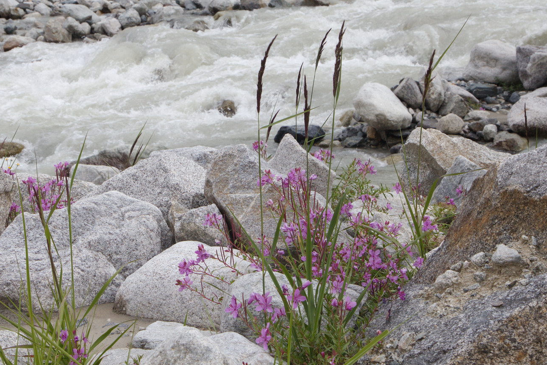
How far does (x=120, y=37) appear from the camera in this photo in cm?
1754

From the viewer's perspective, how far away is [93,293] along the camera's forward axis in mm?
3522

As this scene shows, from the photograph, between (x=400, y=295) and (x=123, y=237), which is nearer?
(x=400, y=295)

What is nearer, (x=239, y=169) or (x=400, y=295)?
(x=400, y=295)

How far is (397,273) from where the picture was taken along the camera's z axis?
2.54 metres

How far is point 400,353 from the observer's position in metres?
2.07

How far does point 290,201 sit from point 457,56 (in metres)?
12.6

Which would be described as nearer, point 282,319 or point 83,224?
point 282,319

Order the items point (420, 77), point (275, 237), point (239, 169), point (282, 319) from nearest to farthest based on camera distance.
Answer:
point (275, 237), point (282, 319), point (239, 169), point (420, 77)

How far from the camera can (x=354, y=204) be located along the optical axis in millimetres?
4258

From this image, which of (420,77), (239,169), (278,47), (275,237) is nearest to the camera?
(275,237)

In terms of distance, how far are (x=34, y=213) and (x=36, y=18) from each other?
21238 millimetres

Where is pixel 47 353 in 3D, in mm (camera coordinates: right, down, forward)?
(-926, 700, 2032)

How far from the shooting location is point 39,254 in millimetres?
3634

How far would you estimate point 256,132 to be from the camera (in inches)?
456

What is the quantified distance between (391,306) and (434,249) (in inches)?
21.1

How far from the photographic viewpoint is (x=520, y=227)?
2.24 metres

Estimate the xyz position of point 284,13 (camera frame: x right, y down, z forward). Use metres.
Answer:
(0.46, -6.80, 20.23)

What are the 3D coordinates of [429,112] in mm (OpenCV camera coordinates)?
(3349, -1511, 10836)

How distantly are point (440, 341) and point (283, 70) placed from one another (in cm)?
1272

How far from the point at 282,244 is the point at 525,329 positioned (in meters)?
1.96

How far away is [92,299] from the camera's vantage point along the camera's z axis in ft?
11.4

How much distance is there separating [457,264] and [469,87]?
10576 millimetres
